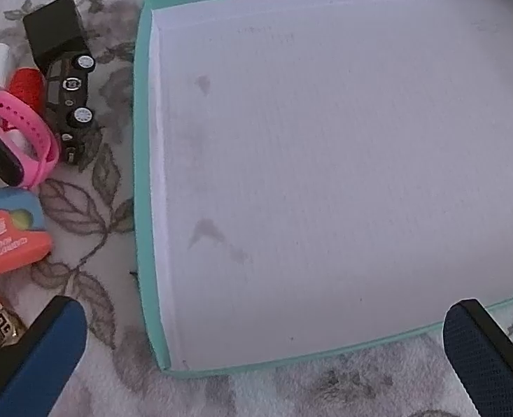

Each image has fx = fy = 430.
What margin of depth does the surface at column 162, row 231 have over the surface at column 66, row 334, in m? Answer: 0.114 meters
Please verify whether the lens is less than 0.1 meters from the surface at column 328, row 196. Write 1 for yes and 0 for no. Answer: 0
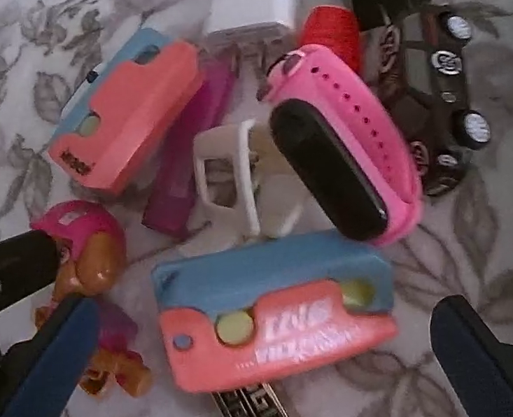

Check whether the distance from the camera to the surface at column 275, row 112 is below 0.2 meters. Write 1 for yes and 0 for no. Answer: 1
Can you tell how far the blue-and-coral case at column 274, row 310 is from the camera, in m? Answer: 0.114 meters
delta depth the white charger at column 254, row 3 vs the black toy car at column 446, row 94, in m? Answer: 0.043 meters
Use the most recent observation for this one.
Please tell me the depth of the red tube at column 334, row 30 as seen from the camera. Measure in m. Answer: 0.159 meters
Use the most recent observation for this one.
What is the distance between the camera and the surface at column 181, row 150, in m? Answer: 0.172 meters
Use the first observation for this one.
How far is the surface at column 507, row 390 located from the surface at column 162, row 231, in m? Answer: 0.169 meters
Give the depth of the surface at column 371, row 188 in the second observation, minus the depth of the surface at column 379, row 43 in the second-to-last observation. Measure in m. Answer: -0.146 meters
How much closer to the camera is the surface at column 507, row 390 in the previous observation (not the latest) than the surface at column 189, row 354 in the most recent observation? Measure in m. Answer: 0.038 meters
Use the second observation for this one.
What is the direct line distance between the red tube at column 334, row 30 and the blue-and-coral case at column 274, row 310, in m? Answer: 0.111 meters
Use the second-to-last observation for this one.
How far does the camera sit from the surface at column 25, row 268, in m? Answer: 0.206 meters
